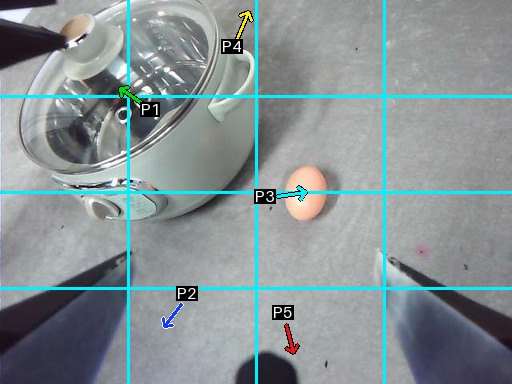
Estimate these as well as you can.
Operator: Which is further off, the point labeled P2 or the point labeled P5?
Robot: the point labeled P2
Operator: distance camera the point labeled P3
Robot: 0.354 meters
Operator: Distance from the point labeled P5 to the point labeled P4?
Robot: 0.487 meters
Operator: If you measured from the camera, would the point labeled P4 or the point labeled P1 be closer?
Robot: the point labeled P1
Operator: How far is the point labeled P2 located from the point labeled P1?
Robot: 0.285 meters
